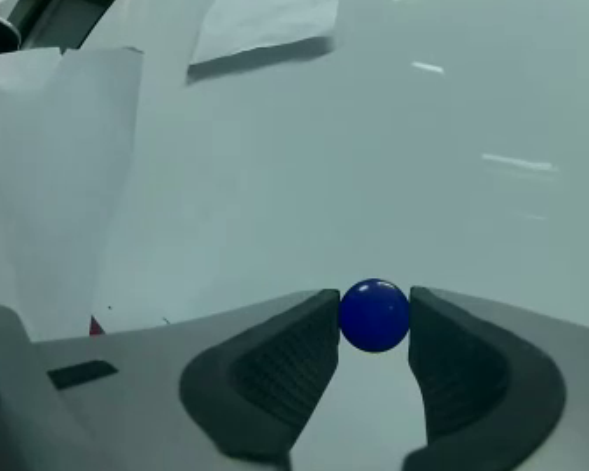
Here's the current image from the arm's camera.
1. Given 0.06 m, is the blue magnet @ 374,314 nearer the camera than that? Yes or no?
no
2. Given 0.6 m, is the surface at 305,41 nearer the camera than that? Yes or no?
yes
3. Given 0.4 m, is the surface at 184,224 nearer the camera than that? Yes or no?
yes
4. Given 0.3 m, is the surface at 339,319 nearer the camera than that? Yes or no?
yes
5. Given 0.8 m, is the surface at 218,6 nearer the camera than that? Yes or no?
yes
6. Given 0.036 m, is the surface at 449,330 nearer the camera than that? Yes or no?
no
